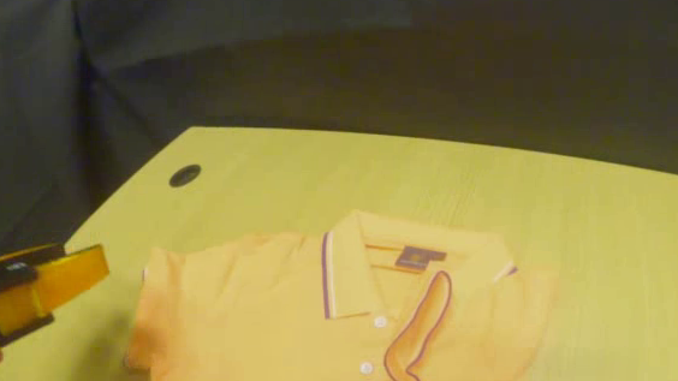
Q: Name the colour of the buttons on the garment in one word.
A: White
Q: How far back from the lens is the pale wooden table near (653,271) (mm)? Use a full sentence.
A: The pale wooden table near (653,271) is at a depth of 260 millimeters.
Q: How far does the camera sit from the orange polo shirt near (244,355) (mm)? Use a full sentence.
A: From the lens, the orange polo shirt near (244,355) is about 287 millimeters away.
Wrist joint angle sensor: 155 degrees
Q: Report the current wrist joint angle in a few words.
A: 155 degrees
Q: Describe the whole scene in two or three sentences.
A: An orange polo shirt with a dark-striped collar lies on a pale wooden table that has a round black fitting near its far left corner. Part of an orange and black device pokes in from the left edge. Dark fabric or a dark backdrop fills the area behind the table.
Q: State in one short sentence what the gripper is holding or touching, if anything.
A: The gripper doesn't appear to be holding or touching anything.
